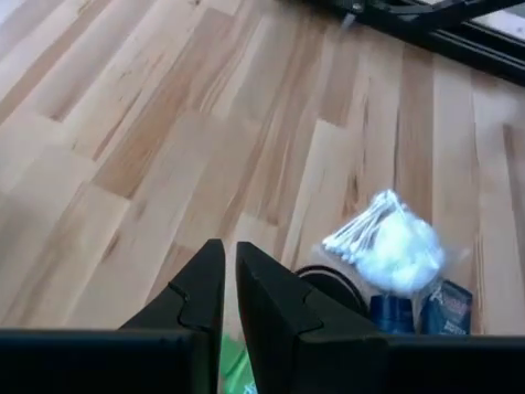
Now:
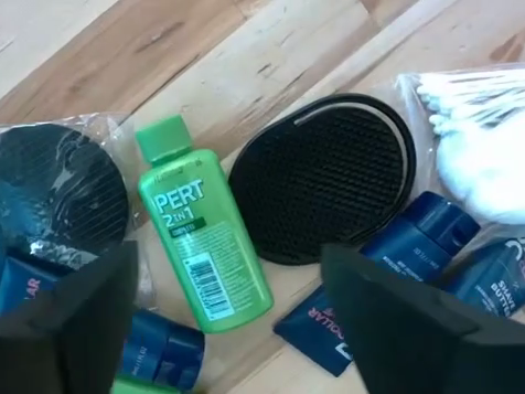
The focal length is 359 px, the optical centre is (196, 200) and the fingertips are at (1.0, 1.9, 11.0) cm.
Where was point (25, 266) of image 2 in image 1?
out of view
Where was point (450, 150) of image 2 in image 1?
[364, 268]
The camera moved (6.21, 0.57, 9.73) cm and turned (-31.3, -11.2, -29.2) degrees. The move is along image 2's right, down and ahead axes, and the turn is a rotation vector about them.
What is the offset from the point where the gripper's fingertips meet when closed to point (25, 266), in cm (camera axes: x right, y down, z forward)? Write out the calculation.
Same point in image 1: out of view, so can't triangulate
Estimated depth ~ 15.7 cm
Right of the camera = (x - centre x) * depth / focal length = (25 - 196) * 15.7 / 359 = -7.5 cm
Down from the camera = (y - centre y) * depth / focal length = (266 - 200) * 15.7 / 359 = 2.9 cm
Offset = (right, down, depth) - fingertips = (-7.5, 2.9, 15.7) - (1.0, 1.9, 11.0) = (-8.5, 1.0, 4.7) cm
Is that point where the fingertips would close? no
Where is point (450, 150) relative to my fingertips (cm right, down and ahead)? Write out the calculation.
Same point in image 1: (364, 268)
Lens distortion: small, but the parallax is too slight for a reliable depth
Estimated depth ~ 17.5 cm
Right of the camera ~ 12.6 cm
Down from the camera ~ -2.5 cm
Offset = (right, down, depth) - fingertips = (12.6, -2.5, 17.5) - (1.0, 1.9, 11.0) = (11.6, -4.4, 6.5) cm
Is that point where the fingertips would close? no
